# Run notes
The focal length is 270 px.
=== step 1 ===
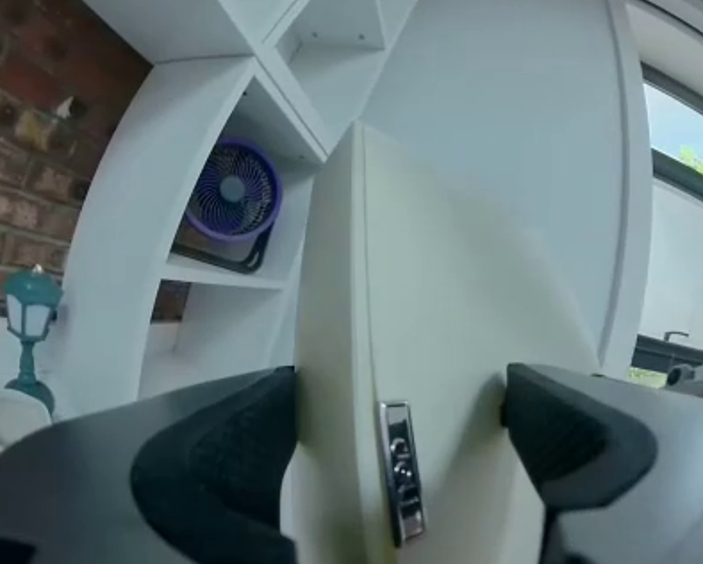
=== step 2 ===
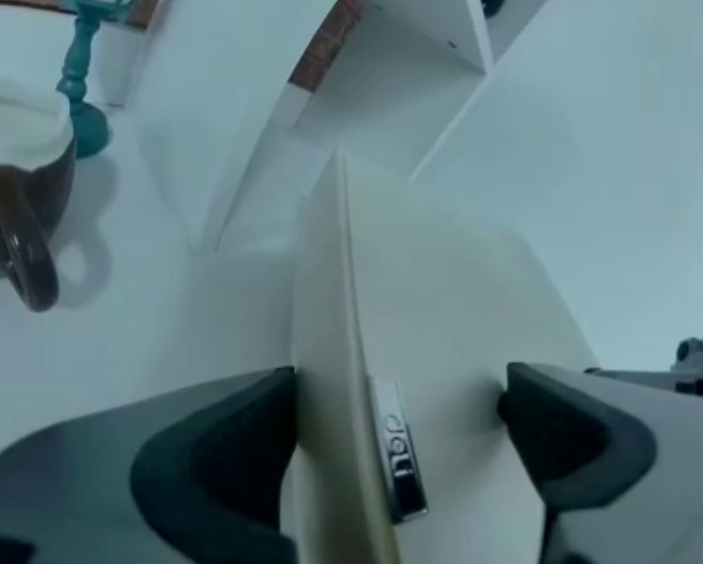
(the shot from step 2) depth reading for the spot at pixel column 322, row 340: 88 mm
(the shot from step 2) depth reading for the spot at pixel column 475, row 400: 83 mm
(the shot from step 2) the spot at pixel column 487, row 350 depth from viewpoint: 94 mm
